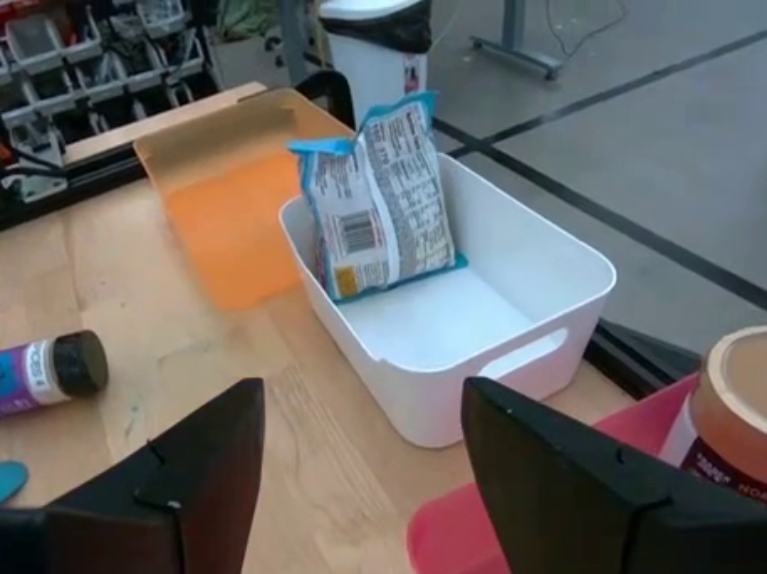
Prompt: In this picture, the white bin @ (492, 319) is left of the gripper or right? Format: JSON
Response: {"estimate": "right"}

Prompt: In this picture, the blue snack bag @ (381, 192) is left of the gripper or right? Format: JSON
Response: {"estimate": "right"}

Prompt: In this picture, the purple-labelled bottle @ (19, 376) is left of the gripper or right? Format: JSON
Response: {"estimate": "left"}

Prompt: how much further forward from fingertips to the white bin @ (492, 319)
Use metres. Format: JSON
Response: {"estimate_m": 0.260}

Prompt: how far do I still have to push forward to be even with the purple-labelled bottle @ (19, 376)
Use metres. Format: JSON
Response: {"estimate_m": 0.232}

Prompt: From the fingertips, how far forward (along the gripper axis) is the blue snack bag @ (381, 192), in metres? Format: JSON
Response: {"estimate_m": 0.278}

